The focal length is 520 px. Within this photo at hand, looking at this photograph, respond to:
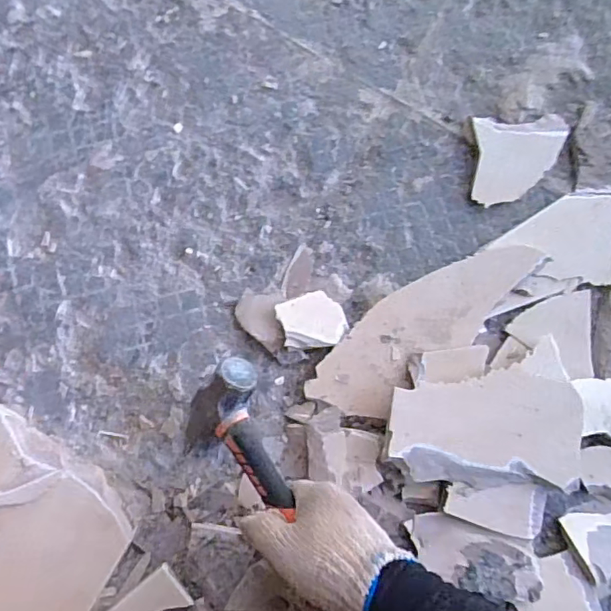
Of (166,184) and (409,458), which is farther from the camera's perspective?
(166,184)

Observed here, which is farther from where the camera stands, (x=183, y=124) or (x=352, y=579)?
(x=183, y=124)

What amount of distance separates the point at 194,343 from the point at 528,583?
40.3 cm

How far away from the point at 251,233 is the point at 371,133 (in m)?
0.173

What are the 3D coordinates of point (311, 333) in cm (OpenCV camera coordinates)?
(0.7, 2.9, 53.7)

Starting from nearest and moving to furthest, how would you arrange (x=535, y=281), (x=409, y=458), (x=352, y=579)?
(x=352, y=579) < (x=409, y=458) < (x=535, y=281)

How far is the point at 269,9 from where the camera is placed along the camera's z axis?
581mm

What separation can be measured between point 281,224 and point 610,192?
14.03 inches

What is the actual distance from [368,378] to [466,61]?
36.8 centimetres

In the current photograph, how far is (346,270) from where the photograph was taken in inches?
22.16

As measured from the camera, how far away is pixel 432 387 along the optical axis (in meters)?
0.511

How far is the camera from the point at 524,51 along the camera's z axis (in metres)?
0.585

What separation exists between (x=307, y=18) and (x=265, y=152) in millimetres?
161

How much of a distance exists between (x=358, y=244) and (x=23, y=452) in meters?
0.397

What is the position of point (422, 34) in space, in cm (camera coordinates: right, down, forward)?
(13.1, -30.4, 58.5)

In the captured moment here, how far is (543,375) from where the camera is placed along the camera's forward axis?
1.690 feet

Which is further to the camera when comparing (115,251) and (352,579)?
(115,251)

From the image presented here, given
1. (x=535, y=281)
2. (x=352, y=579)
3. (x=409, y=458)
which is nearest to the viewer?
(x=352, y=579)

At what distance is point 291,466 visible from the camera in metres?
0.532

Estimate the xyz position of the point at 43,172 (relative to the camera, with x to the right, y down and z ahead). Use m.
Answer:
(-0.278, -0.140, 0.553)

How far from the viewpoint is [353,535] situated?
0.383m

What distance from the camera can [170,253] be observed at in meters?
0.555

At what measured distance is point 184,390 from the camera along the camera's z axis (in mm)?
538
